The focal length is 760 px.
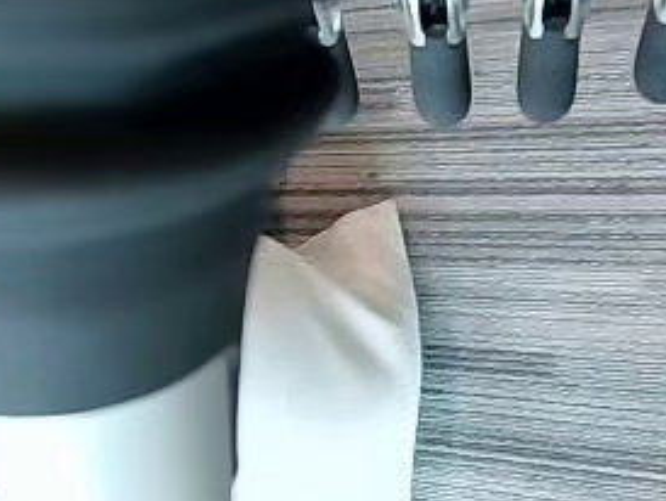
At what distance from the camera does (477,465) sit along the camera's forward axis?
63.8 centimetres

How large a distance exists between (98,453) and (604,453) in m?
0.594

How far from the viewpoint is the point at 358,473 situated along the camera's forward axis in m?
0.562

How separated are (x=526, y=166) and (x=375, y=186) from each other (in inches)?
5.46

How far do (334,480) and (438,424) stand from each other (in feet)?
0.485

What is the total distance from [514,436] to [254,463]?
0.813 feet

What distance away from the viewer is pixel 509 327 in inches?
24.90

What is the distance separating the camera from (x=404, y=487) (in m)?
0.619

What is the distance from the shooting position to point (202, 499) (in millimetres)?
77

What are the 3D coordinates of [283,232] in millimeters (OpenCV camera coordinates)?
(-46, -17, 737)

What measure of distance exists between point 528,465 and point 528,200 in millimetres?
220

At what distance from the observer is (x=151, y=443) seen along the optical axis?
0.224 feet

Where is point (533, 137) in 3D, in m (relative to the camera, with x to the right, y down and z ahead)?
(0.169, -0.095, 0.633)

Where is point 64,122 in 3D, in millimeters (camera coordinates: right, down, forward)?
(-17, -8, 52)

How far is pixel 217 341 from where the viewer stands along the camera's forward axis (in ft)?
0.224

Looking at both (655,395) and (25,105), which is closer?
(25,105)

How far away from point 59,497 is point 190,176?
34 millimetres

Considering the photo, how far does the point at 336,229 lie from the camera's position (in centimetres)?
66.2

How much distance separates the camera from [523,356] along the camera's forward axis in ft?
2.052

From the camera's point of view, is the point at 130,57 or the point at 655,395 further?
the point at 655,395
